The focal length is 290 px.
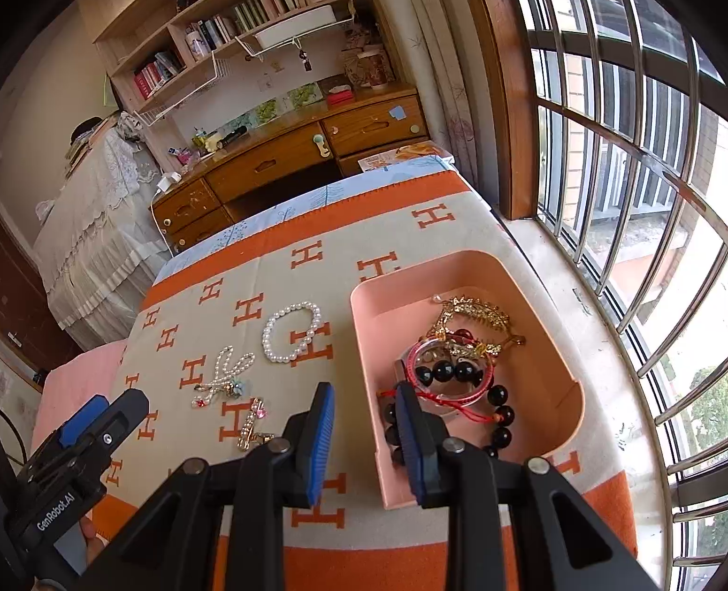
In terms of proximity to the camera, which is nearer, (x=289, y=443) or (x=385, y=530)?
(x=289, y=443)

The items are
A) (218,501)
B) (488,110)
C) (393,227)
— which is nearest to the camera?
(218,501)

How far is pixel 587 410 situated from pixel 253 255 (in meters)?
0.47

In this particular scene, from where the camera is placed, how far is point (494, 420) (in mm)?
166

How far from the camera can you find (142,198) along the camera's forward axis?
1.02m

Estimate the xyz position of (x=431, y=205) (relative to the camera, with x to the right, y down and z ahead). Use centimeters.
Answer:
(9.1, -12.4, 37.2)

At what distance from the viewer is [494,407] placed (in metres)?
0.18

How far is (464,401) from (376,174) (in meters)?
0.44

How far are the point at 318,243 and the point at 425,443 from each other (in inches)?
13.68

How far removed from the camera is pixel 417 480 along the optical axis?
0.07 meters

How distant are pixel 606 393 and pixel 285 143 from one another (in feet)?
3.84

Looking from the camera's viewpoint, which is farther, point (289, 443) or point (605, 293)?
point (605, 293)

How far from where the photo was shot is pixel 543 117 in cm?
54.3

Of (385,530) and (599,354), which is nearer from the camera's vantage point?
(385,530)

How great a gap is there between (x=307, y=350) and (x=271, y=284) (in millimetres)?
132

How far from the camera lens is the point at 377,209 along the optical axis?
0.40 meters

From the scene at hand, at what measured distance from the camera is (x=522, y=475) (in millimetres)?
61

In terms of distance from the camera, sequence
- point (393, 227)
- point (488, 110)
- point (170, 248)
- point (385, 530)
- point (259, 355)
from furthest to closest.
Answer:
1. point (170, 248)
2. point (488, 110)
3. point (393, 227)
4. point (259, 355)
5. point (385, 530)

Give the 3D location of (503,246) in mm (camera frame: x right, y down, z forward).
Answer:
(152, -56, 285)

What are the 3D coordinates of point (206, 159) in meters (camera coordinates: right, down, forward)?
(-0.736, -0.656, 1.096)

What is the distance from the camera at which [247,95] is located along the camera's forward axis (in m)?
1.12

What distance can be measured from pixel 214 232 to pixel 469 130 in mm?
1085

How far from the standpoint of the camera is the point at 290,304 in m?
0.33
